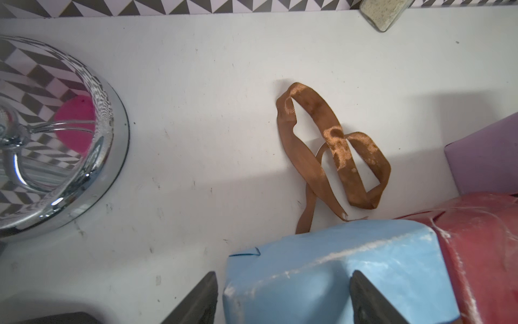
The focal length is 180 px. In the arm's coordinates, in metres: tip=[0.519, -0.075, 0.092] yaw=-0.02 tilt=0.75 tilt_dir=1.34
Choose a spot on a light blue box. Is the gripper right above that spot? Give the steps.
Light blue box: pixel (393, 253)
Going straight down, the gripper lands at: (269, 271)
Error right in the image ≈ 0.068 m
Error up in the image ≈ 0.007 m
Image right, in the arm's axes = (cos(yaw), sin(yaw)) = (cos(-0.02), sin(-0.02)) = (1.000, -0.020)
Image up, in the arm's axes = (-sin(yaw), cos(yaw)) = (0.020, 1.000)
Move = error right × image right + error up × image up = 0.068 × (1.000, -0.020) + 0.007 × (0.020, 1.000) = (0.068, 0.006) m
Target = tip + move = (0.519, -0.075) + (0.068, 0.006) = (0.587, -0.069) m
Length of the move = √(0.068² + 0.006²) = 0.068 m
Lined up (within 0.02 m)? 0.068 ≥ 0.02, so no
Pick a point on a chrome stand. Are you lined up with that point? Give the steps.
Chrome stand: pixel (107, 126)
Going straight down, the gripper lands at: (269, 271)
Error right in the image ≈ -0.125 m
Error up in the image ≈ 0.096 m
Image right, in the arm's axes = (cos(yaw), sin(yaw)) = (cos(-0.02), sin(-0.02)) = (1.000, -0.020)
Image up, in the arm's axes = (-sin(yaw), cos(yaw)) = (0.020, 1.000)
Move = error right × image right + error up × image up = -0.125 × (1.000, -0.020) + 0.096 × (0.020, 1.000) = (-0.123, 0.099) m
Target = tip + move = (0.519, -0.075) + (-0.123, 0.099) = (0.396, 0.024) m
Length of the move = √((-0.123)² + 0.099²) = 0.158 m
Lined up (within 0.02 m)? 0.158 ≥ 0.02, so no
